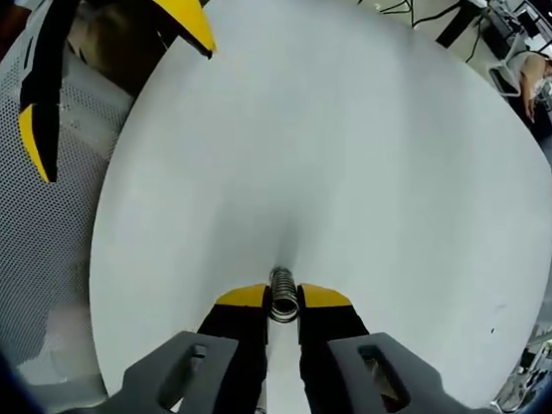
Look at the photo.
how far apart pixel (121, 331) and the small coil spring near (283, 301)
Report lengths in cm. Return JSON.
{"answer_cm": 18.0}

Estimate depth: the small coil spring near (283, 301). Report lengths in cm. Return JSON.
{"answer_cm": 10.5}

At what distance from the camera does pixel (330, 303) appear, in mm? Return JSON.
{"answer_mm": 83}

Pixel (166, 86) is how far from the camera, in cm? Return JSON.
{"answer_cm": 16.9}

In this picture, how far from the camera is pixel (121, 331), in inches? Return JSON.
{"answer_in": 5.5}

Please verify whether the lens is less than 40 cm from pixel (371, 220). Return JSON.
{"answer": true}

